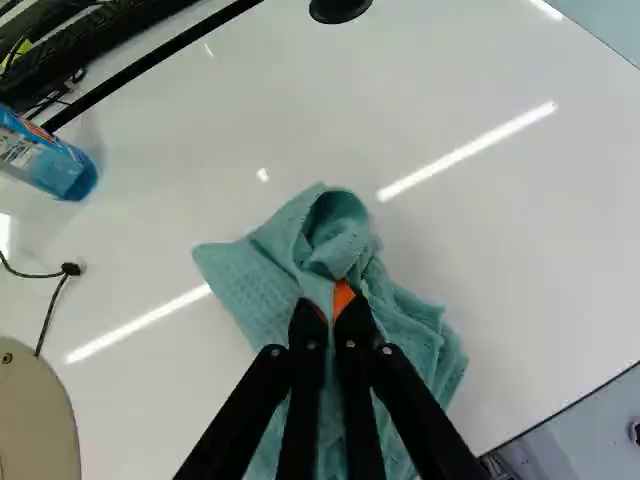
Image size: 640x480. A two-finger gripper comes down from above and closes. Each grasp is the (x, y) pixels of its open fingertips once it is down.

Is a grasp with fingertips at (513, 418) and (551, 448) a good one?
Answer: Yes

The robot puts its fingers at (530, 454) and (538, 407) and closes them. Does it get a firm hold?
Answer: No

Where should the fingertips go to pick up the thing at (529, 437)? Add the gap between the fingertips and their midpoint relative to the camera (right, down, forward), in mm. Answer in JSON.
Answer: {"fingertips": [[517, 411], [552, 450]], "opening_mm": 31, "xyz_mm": [143, 127, 161]}

